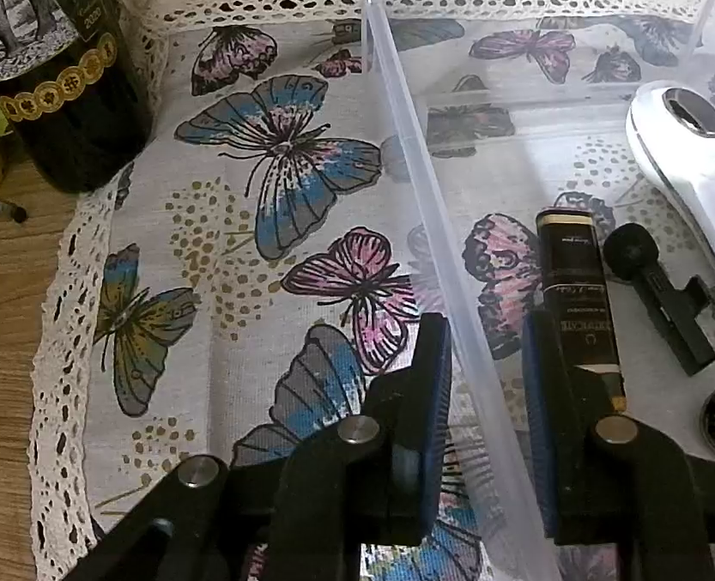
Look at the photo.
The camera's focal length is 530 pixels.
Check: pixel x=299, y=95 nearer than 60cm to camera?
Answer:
Yep
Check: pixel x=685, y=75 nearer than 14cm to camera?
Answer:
Nope
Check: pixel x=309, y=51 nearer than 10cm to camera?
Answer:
Nope
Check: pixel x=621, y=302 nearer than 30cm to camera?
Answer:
Yep
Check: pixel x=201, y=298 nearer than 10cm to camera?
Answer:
Nope
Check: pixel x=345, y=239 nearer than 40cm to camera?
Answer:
Yep
